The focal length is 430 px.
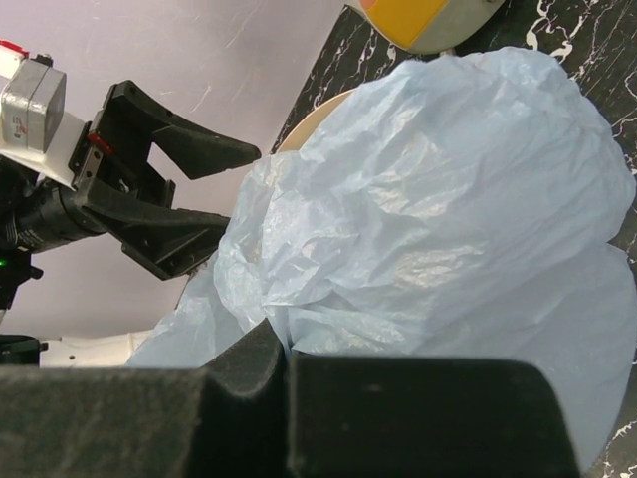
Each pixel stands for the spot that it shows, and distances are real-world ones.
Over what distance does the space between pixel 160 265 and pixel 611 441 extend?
42.4 centimetres

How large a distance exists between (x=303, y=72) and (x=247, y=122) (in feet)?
0.483

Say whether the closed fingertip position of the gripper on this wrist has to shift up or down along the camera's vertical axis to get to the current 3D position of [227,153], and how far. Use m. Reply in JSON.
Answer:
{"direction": "up", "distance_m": 0.093}

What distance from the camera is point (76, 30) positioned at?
0.644 m

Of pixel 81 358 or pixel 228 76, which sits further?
pixel 228 76

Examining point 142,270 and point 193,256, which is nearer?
point 193,256

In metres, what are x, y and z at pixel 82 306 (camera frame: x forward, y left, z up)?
(0.860, 0.471, -0.134)

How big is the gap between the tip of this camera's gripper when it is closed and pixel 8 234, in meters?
0.308

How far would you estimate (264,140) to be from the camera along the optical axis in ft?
2.909

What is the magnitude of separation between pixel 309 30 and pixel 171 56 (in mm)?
268

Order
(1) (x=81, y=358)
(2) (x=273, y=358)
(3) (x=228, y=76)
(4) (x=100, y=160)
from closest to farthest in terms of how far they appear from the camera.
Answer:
(2) (x=273, y=358) < (4) (x=100, y=160) < (1) (x=81, y=358) < (3) (x=228, y=76)

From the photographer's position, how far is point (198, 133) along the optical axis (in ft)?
1.186

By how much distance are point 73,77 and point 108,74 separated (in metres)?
0.052

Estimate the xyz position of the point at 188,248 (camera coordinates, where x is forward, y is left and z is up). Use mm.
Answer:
(332, 99, -7)

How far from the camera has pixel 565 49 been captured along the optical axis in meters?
0.490

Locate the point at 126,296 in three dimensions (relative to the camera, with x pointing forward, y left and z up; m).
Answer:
(0.904, 0.401, -0.120)

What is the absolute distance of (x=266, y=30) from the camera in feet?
2.605

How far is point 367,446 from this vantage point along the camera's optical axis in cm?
2.9

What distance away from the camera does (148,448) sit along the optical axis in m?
0.029

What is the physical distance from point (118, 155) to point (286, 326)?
0.278 m

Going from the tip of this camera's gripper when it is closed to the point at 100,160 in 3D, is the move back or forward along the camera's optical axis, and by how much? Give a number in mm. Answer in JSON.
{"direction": "forward", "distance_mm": 160}

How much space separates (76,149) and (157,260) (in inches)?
3.69

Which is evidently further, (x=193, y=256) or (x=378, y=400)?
(x=193, y=256)

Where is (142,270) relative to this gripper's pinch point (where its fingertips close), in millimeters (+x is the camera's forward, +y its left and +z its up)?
(746, 358, -46)

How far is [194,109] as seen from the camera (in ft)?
2.607

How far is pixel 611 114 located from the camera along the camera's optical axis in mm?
443

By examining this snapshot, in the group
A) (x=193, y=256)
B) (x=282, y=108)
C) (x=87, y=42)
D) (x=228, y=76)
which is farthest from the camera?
(x=282, y=108)
